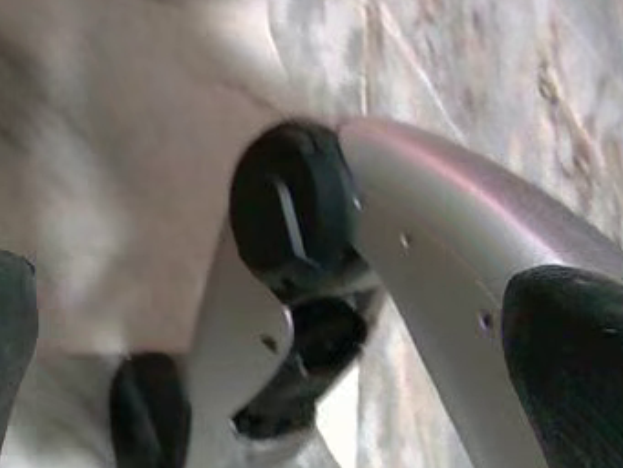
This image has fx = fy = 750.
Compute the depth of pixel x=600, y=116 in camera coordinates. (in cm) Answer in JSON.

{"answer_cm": 117.2}

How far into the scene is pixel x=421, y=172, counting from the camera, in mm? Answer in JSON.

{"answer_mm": 298}

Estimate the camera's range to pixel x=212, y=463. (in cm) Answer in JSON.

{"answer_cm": 47.4}

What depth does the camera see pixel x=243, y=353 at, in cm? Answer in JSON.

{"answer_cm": 39.0}

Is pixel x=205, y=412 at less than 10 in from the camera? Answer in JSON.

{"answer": false}

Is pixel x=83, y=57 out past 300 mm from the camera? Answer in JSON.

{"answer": true}

